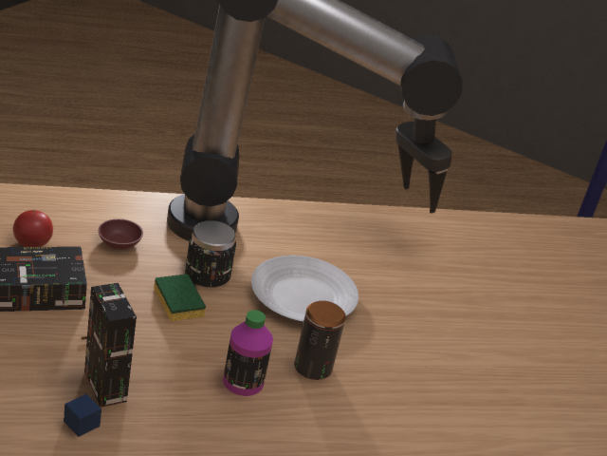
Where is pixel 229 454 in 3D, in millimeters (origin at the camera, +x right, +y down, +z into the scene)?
(-110, 338, 1530)

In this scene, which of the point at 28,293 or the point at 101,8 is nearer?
the point at 28,293

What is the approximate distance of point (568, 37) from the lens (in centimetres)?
424.4

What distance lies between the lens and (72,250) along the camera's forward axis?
1786 mm

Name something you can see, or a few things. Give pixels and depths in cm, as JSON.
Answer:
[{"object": "box", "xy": [109, 344], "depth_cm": 149.6}, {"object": "sponge", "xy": [179, 297], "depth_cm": 177.9}]

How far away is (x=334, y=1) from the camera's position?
5.742ft

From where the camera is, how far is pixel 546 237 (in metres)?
2.215

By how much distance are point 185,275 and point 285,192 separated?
2127 millimetres

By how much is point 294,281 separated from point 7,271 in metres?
0.521

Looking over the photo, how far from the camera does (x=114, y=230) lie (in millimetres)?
1938

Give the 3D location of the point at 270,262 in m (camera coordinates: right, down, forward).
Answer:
(-0.061, 0.065, 1.922)

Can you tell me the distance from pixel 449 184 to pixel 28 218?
2.639m

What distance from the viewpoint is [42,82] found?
433.6 centimetres

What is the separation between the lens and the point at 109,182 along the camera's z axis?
12.402 ft

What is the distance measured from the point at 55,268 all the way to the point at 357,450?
595mm

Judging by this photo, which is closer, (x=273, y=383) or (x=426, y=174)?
(x=273, y=383)

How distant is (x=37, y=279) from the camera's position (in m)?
1.702

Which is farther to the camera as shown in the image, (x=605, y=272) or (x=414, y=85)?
(x=605, y=272)
